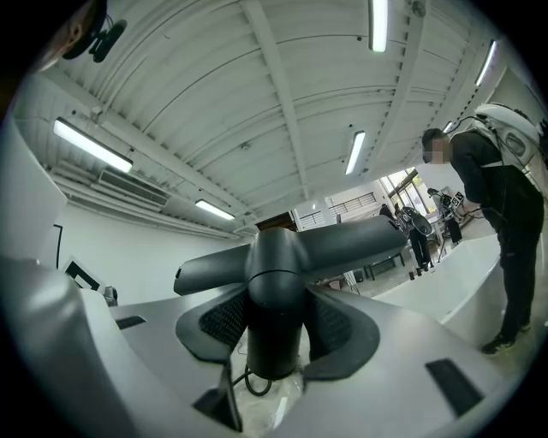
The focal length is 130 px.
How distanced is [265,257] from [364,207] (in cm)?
488.7

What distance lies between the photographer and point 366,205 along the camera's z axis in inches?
153.15

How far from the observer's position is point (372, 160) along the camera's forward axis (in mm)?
2559

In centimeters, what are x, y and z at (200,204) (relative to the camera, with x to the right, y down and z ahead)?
(-140.2, -32.7, 221.1)

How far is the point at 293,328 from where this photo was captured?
0.291 feet

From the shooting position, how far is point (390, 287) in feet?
6.104

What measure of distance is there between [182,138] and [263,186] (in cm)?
185.6

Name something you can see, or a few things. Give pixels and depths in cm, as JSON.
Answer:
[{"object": "nozzle", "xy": [279, 257], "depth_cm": 10.8}]

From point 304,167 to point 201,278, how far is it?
264.3cm

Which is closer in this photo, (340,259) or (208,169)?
(340,259)

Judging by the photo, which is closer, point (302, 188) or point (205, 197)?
point (205, 197)

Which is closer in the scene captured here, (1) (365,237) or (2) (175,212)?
(1) (365,237)

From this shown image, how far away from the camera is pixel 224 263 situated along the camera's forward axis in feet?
0.420

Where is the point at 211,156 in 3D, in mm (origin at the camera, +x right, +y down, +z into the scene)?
(-1014, -1023, 1778)

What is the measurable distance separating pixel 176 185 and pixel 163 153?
30.07 inches

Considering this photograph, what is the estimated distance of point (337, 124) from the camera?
1.736 m

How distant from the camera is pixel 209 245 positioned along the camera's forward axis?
146.23 inches

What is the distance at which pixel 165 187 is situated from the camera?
6.174 ft
